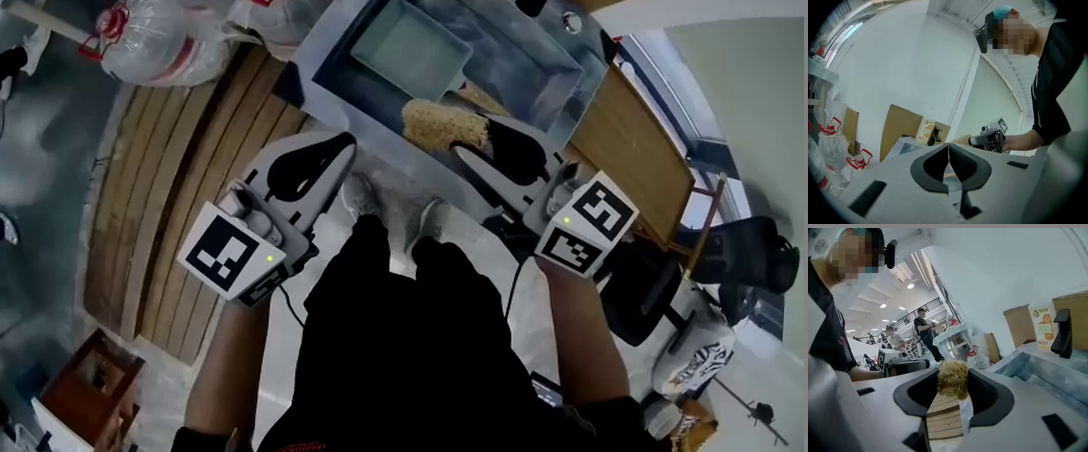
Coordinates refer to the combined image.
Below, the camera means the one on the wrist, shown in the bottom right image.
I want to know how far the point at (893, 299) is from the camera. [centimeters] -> approximately 475.4 centimeters
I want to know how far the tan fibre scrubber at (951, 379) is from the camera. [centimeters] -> approximately 10.2 centimeters
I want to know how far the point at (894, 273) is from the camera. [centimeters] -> approximately 302.4 centimeters
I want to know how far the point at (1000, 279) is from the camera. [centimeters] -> approximately 35.3 centimeters
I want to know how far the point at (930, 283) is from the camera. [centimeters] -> approximately 484.1 centimeters
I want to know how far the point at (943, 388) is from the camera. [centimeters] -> approximately 10.5 centimeters
